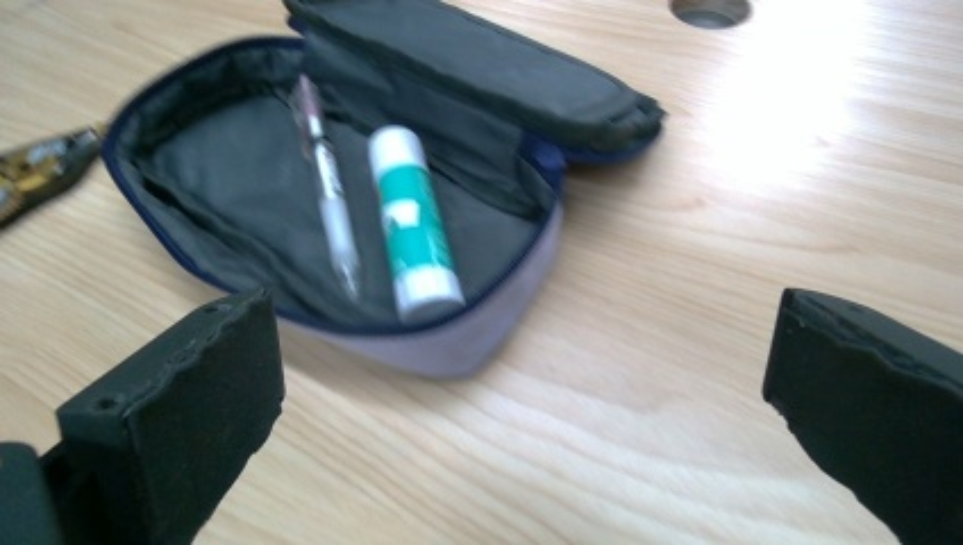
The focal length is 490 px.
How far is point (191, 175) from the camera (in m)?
0.24
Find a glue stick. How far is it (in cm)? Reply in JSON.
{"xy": [430, 296], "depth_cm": 17.8}
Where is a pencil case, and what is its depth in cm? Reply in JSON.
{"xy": [516, 112], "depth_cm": 20.5}
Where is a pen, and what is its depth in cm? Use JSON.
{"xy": [332, 207], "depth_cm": 22.2}
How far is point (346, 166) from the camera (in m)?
0.25
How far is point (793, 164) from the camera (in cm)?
24.3
